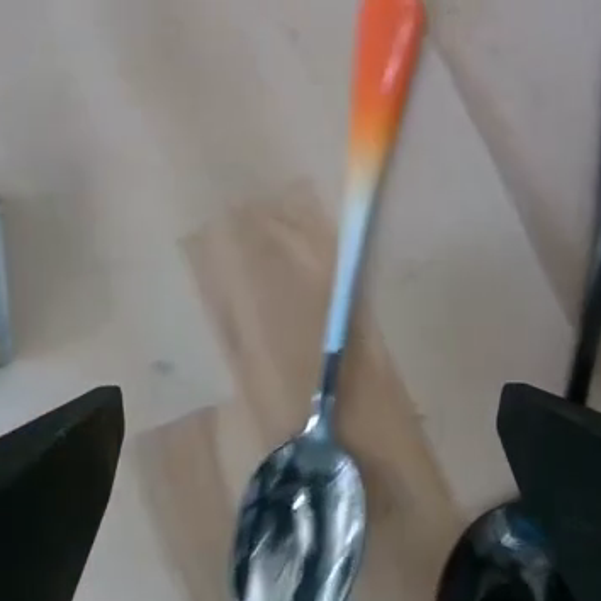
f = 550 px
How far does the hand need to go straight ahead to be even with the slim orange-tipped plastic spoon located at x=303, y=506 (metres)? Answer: Close to 0.023m.
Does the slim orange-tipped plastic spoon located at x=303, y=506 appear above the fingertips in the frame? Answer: No.
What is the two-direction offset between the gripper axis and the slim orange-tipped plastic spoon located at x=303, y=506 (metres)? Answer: It's 0.001m to the right and 0.044m down in the gripper's frame.
